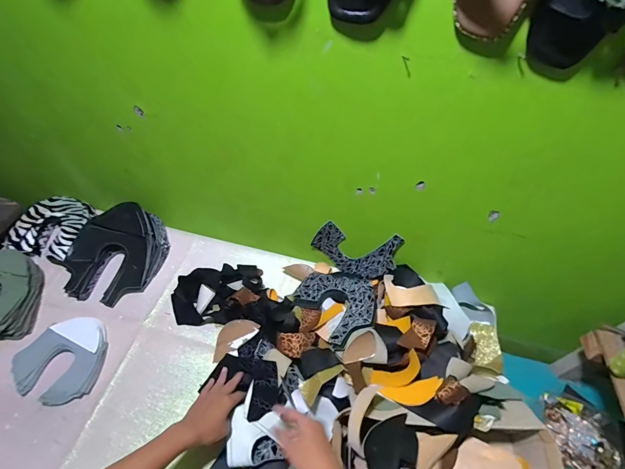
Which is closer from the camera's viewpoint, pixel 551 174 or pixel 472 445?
pixel 472 445

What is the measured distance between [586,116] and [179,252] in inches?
35.04

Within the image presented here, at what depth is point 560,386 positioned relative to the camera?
82.3 centimetres

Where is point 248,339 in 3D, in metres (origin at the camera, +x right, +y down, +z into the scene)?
(-0.133, 0.219, 0.672)

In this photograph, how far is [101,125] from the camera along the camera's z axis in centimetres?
98.5

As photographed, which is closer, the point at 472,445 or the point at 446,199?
the point at 472,445

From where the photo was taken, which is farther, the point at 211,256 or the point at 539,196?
the point at 211,256

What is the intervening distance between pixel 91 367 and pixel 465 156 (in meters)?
0.854

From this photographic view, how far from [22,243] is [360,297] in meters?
0.814

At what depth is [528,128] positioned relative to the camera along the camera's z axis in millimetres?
602

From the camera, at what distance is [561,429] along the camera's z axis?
2.283ft

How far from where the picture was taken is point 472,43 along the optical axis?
1.442 ft

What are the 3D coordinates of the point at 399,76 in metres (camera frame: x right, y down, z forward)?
(0.148, -0.268, 0.572)

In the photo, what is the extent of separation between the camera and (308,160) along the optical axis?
0.725m

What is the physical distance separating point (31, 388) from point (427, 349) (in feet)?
2.476

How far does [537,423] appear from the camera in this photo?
0.532 meters

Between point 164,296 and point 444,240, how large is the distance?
26.22 inches

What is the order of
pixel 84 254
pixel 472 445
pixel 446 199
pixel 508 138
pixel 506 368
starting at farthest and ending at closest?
pixel 506 368 → pixel 84 254 → pixel 446 199 → pixel 508 138 → pixel 472 445

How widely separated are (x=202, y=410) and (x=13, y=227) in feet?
2.204

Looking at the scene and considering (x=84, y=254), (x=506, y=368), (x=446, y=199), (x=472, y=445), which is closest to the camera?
(x=472, y=445)

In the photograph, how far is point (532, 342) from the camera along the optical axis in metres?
0.823

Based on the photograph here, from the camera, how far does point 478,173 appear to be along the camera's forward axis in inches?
26.73

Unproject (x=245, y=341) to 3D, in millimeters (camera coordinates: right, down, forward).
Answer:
(-139, 223, 671)
